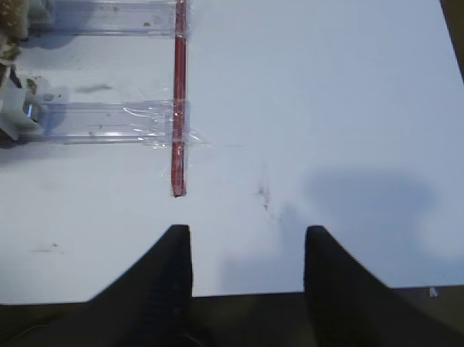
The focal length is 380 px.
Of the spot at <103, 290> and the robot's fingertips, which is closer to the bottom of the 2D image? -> the spot at <103, 290>
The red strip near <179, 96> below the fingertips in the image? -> nope
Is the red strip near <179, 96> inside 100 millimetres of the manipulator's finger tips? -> nope
